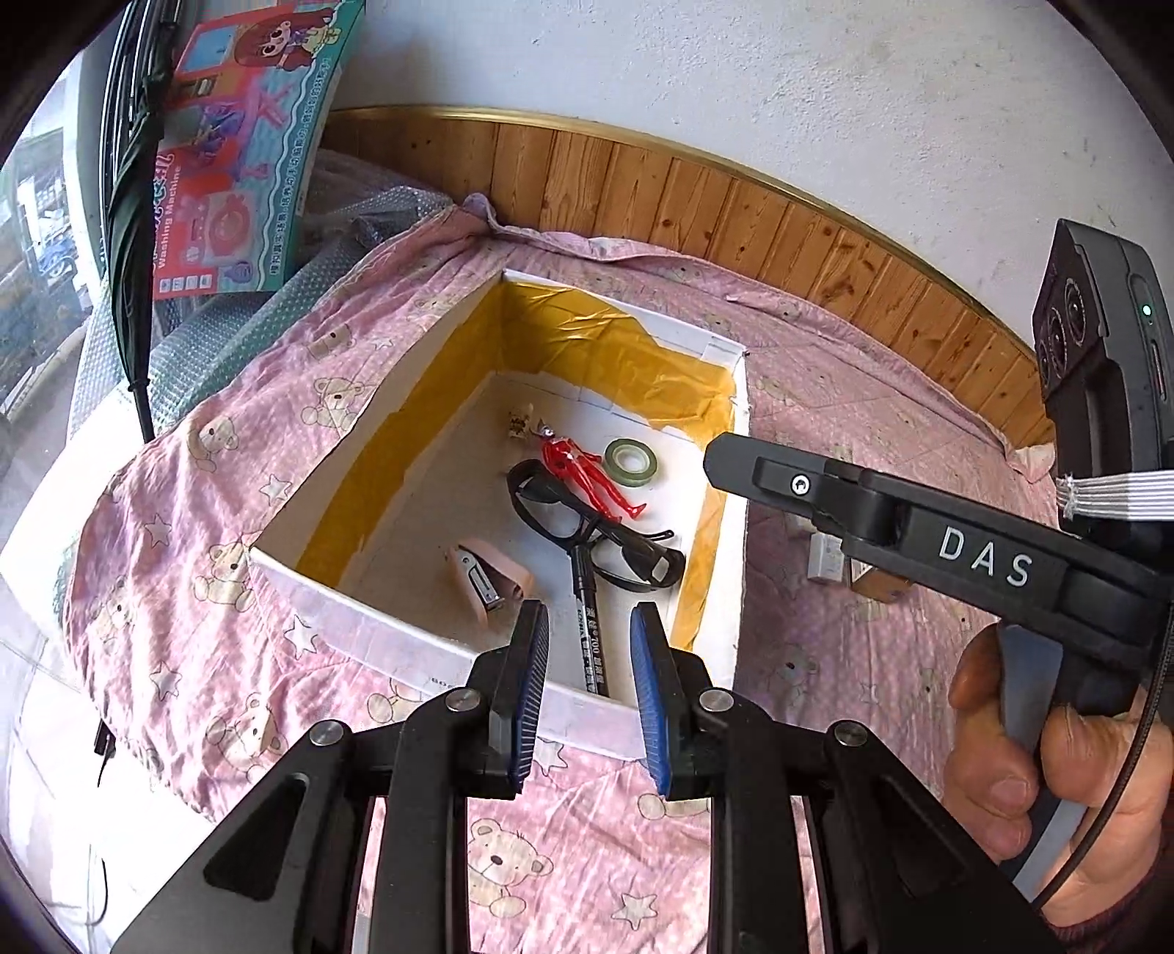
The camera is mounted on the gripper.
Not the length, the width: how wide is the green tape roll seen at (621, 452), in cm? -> 4.8cm.
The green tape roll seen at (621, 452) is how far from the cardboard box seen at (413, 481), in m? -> 0.186m.
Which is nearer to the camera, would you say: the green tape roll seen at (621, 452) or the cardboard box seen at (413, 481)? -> The cardboard box.
